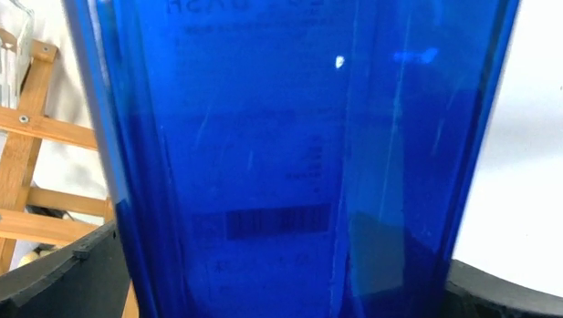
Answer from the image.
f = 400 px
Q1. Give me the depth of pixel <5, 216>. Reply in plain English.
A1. 28.3 cm from the camera.

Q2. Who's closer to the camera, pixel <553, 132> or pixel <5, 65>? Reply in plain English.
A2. Pixel <553, 132> is nearer the lens.

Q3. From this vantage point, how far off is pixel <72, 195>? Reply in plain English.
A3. I'd say 44.5 cm.

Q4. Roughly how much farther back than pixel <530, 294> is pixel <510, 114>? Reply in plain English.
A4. 13.9 cm more distance.

